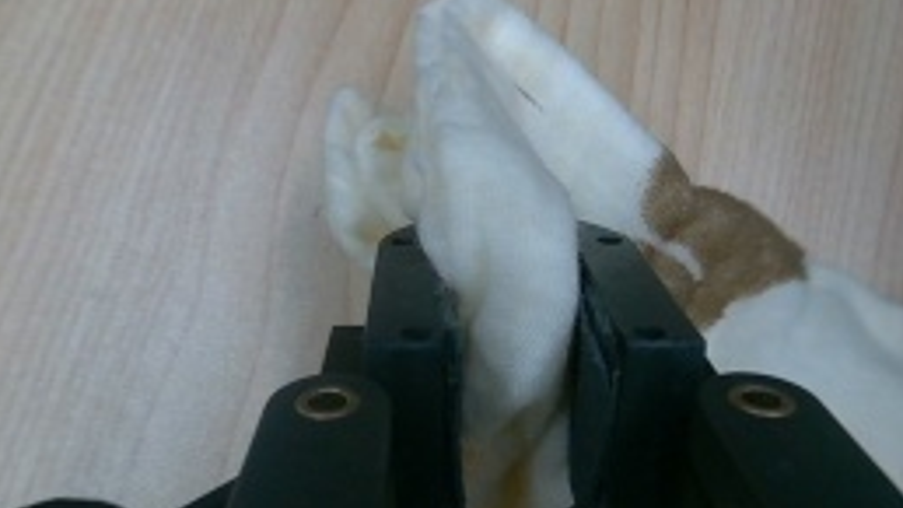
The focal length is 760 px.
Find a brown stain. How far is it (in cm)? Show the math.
Location: (750, 257)
Edges: (647, 196), (758, 293)
Size in pixels = √((758 - 647)² + (293 - 196)²) = 147 px
True size ≈ 2.4 cm
Distance = focal length · true size / size in pixels = 760 · 2.4 / 147 = 12.4 cm
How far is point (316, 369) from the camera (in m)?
0.130
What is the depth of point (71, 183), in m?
0.142
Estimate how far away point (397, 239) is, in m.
0.108
